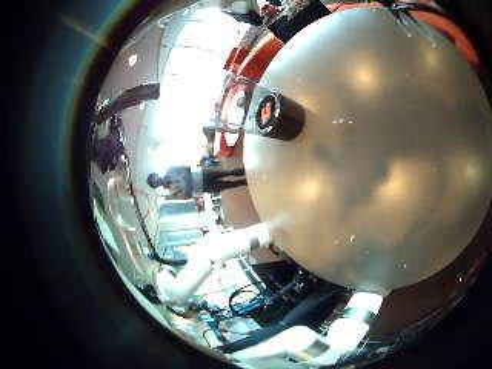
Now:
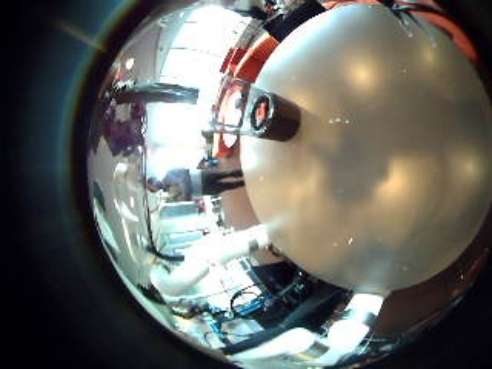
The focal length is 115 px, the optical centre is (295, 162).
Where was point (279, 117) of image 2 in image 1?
[283, 117]
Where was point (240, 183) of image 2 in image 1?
[241, 182]
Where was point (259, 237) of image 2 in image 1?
[260, 235]
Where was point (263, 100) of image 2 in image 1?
[269, 100]
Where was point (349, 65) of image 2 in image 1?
[352, 66]
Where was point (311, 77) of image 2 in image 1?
[315, 78]
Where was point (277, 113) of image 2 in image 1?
[282, 112]
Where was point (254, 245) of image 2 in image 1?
[255, 243]
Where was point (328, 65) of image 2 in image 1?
[332, 66]
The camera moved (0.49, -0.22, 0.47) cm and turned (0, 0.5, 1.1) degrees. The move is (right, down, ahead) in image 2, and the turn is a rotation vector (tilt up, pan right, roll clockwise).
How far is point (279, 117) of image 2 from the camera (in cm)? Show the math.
Same point in image 1: (283, 117)
Lens distortion: small
Corrected for the turn = (283, 117) rotated by (0, -0.5, -1.1) degrees = (281, 117)
Parallax in x = 281 - 279 = 2 px, too small to triangulate
Depth by eye ≈ 23.8 cm
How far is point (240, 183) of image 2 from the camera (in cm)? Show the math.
Same point in image 1: (241, 182)
Lens distortion: small
Corrected for the turn = (241, 182) rotated by (0, -0.5, -1.1) degrees = (240, 183)
Parallax in x = 240 - 240 = 0 px, too small to triangulate
Depth by eye ≈ 167.7 cm
